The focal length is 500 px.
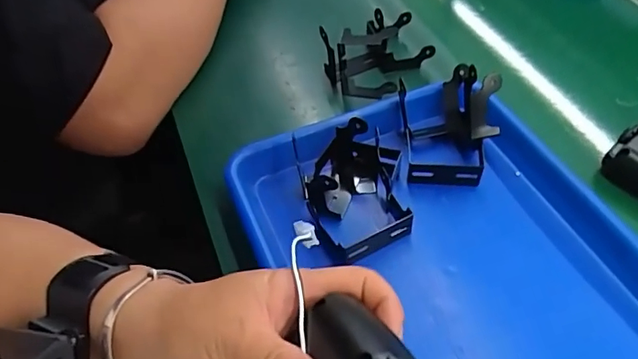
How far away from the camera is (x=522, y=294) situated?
352 mm

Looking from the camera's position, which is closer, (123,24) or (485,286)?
(485,286)

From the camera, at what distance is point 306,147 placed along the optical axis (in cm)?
43.4

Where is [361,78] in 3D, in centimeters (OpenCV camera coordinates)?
(4.3, -10.2, 50.9)

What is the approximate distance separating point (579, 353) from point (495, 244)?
9.4 cm

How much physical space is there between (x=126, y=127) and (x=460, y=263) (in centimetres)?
31.8

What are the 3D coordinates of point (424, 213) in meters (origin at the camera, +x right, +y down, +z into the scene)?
(0.087, 0.028, 0.410)

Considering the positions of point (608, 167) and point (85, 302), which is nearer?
point (85, 302)

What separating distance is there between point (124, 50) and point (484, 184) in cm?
34.0

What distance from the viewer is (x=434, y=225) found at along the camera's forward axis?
15.87 inches

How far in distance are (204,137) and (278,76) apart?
10.7cm

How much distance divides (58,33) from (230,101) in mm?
160

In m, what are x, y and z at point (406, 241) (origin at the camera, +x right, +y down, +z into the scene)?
(0.068, 0.049, 0.389)

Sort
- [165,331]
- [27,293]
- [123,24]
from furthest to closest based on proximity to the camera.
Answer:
[123,24], [27,293], [165,331]

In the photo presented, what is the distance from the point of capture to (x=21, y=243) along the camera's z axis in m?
0.330

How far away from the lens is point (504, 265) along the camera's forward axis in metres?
0.367

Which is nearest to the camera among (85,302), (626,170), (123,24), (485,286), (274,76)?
(85,302)

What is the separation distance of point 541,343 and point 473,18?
49.60 inches

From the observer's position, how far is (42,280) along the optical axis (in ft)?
1.054

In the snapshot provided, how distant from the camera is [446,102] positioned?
460 mm

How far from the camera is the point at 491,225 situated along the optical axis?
1.286 feet

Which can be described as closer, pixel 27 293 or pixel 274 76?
pixel 27 293

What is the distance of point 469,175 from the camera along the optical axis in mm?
399
